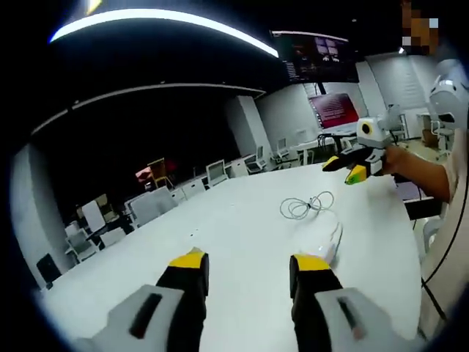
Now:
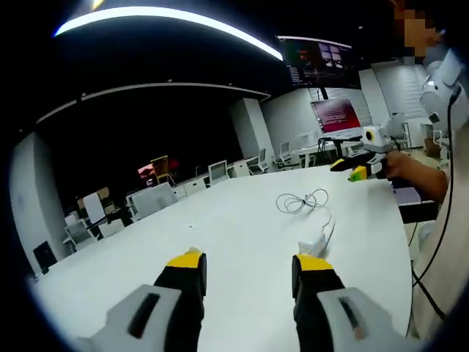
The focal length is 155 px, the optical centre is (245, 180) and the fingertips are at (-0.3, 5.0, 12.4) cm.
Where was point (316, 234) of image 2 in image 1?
[325, 244]
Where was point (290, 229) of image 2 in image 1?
[294, 235]
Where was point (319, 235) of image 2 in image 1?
[328, 243]
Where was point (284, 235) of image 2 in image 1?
[288, 241]
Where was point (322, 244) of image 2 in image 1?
[331, 254]
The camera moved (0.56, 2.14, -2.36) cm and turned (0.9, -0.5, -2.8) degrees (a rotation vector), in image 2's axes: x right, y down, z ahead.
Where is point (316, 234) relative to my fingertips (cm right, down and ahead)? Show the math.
Same point in image 1: (325, 244)
Lens distortion: too large to triangulate
Estimated depth ≈ 23.0 cm
Right of the camera ≈ 11.8 cm
Down from the camera ≈ 9.0 cm
From the fingertips = (right, down, depth) - fingertips = (11.8, 9.0, 23.0) - (-0.3, 5.0, 12.4) = (12.1, 4.0, 10.6) cm
If I closed now, would that point be between the fingertips? no
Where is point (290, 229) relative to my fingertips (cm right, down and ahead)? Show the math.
Same point in image 1: (294, 235)
Lens distortion: too large to triangulate
Estimated depth ≈ 33.5 cm
Right of the camera ≈ 10.3 cm
Down from the camera ≈ 11.1 cm
From the fingertips = (right, down, depth) - fingertips = (10.3, 11.1, 33.5) - (-0.3, 5.0, 12.4) = (10.6, 6.1, 21.1) cm
If I closed now, would that point be between the fingertips? no
